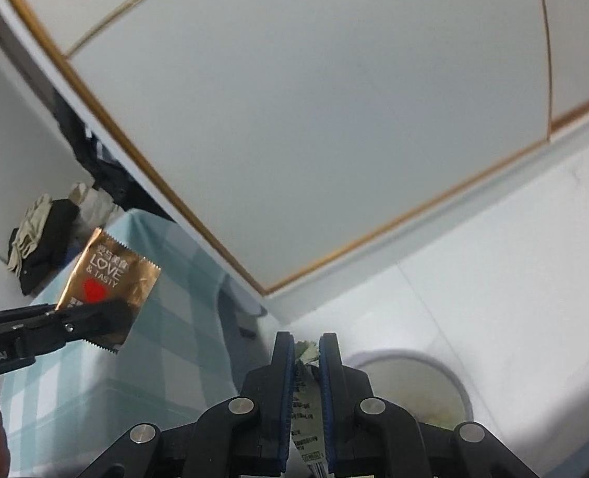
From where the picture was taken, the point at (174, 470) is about 6.2 centimetres away.
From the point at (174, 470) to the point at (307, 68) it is 43.1 centimetres.
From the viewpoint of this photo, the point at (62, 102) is 44.5 centimetres away.
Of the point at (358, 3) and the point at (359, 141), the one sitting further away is the point at (359, 141).
